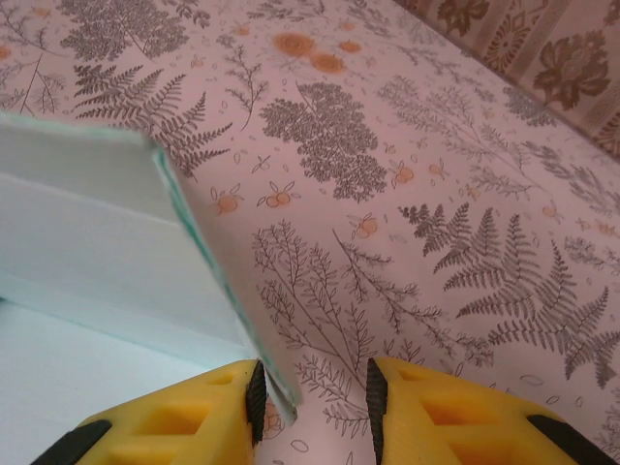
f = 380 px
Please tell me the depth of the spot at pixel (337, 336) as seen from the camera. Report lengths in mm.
The camera is 212 millimetres from the spot at pixel (337, 336).
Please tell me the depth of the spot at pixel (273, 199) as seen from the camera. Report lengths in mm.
The camera is 259 millimetres from the spot at pixel (273, 199).
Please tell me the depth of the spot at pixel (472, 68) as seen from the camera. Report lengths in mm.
The camera is 374 millimetres from the spot at pixel (472, 68).
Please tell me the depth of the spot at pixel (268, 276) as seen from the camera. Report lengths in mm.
The camera is 227 millimetres from the spot at pixel (268, 276).
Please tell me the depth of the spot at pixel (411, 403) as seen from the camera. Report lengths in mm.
The camera is 67 millimetres from the spot at pixel (411, 403).
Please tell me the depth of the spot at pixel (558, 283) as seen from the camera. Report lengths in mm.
The camera is 247 millimetres from the spot at pixel (558, 283).
